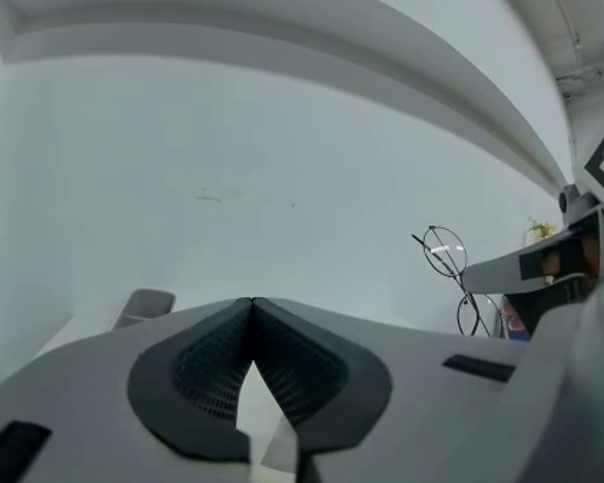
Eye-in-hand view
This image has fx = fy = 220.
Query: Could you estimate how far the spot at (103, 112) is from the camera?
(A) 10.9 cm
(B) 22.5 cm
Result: (B) 22.5 cm
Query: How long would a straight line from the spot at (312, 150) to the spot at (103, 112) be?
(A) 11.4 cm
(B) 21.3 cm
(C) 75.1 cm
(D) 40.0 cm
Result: (D) 40.0 cm
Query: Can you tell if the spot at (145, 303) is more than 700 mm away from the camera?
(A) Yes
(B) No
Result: (B) No
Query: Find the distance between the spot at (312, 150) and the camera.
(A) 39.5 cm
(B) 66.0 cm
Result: (A) 39.5 cm
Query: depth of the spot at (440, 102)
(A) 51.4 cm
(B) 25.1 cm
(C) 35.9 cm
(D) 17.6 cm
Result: (A) 51.4 cm
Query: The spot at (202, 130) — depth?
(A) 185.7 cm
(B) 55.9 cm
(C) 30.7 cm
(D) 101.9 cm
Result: (C) 30.7 cm
